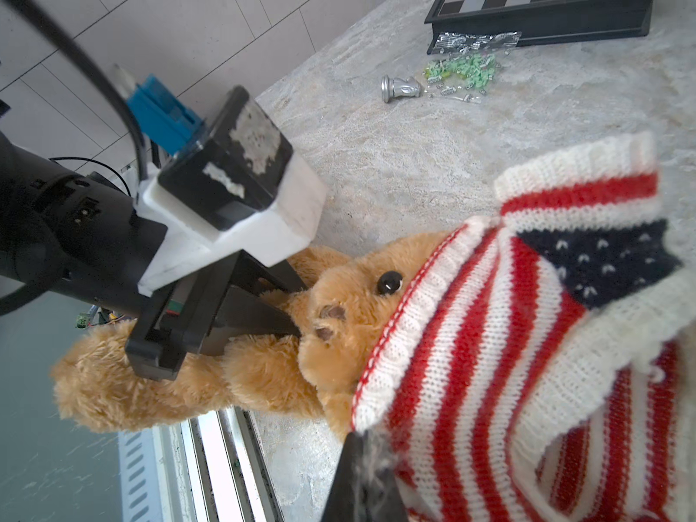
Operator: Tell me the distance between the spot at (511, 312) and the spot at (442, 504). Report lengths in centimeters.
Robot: The distance is about 5.7 cm.
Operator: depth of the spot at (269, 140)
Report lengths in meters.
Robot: The camera is 0.101 m from the spot at (269, 140).
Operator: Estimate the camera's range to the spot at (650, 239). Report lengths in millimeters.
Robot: Close to 82 mm.
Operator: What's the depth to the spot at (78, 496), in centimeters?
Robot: Its depth is about 28.0 cm.
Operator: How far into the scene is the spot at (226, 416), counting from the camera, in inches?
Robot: It's roughly 10.8 in from the lens.
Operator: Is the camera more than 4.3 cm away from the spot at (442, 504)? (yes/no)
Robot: Yes
